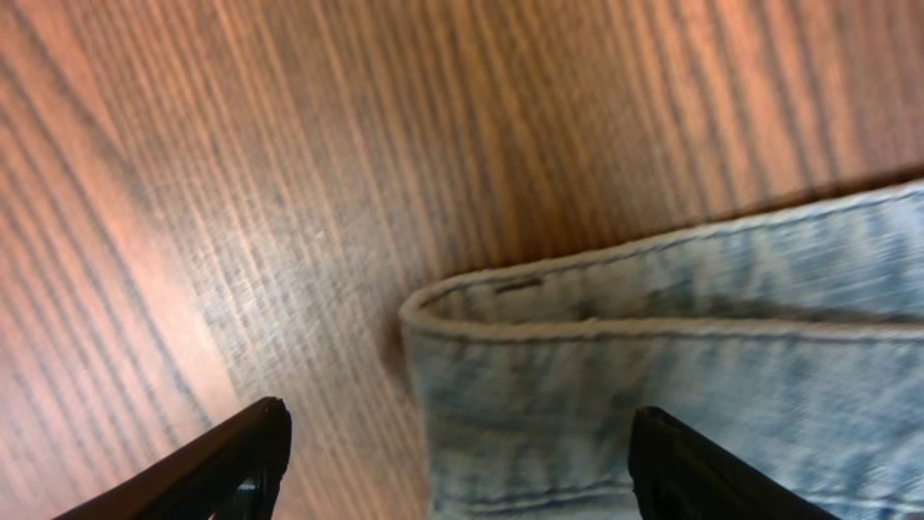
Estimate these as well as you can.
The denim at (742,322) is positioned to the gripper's right.
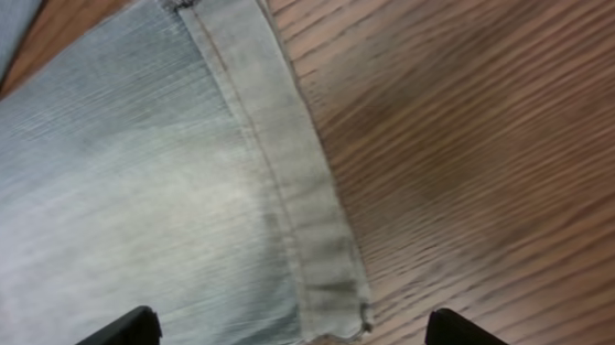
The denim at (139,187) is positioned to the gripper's left.
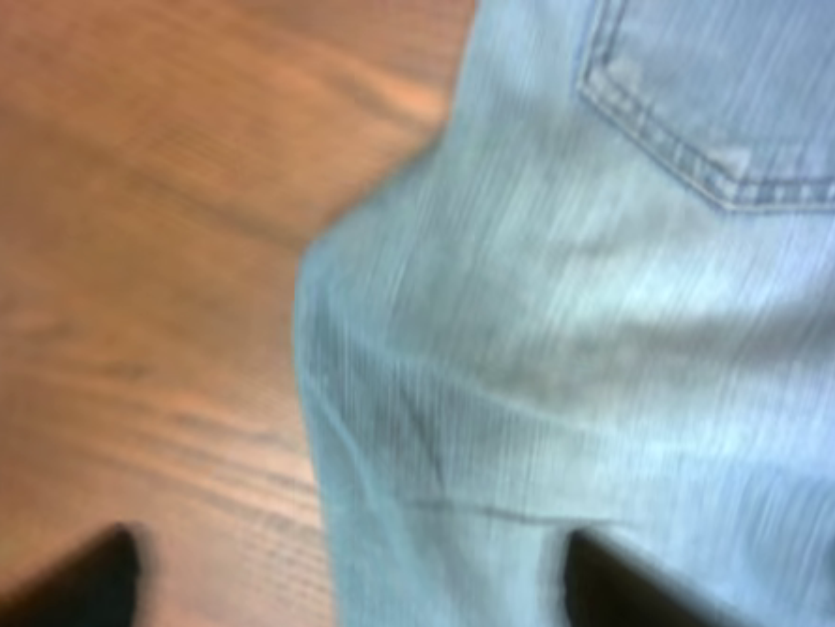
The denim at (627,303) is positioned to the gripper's right.
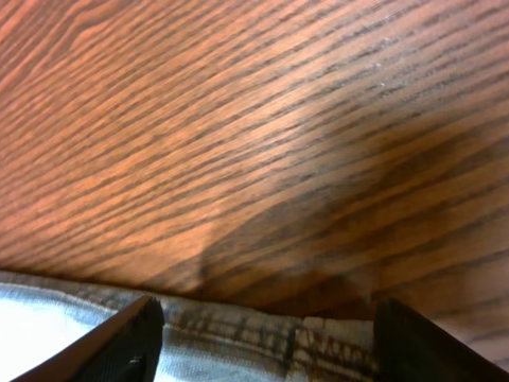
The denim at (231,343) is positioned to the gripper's left.
